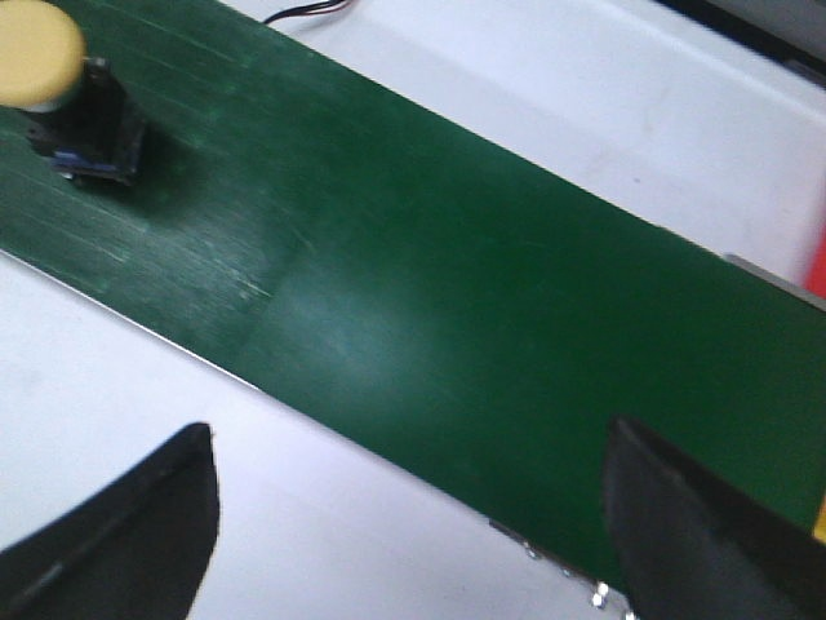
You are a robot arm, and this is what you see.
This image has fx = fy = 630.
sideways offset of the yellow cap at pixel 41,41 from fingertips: 123 mm to the left
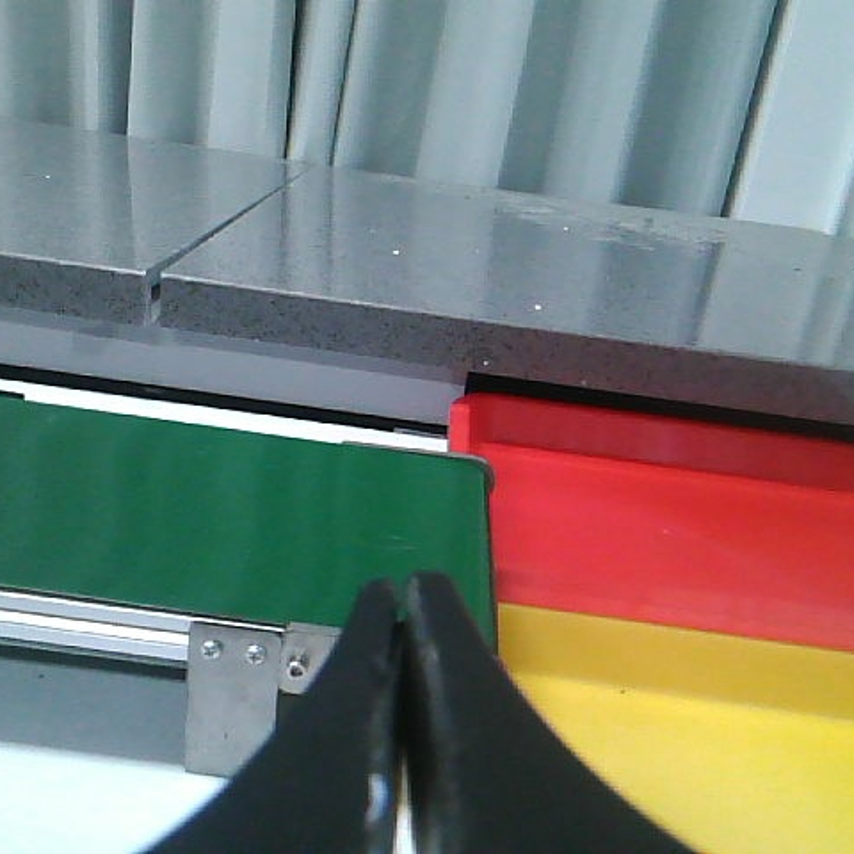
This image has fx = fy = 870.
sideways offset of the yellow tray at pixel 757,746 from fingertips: 147 mm to the right
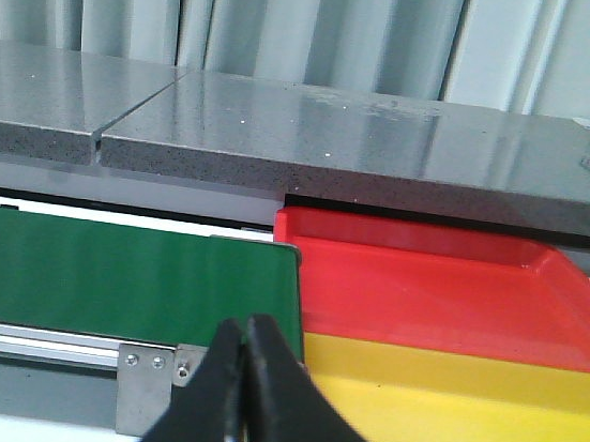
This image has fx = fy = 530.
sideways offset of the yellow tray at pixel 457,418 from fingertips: 147 mm to the right
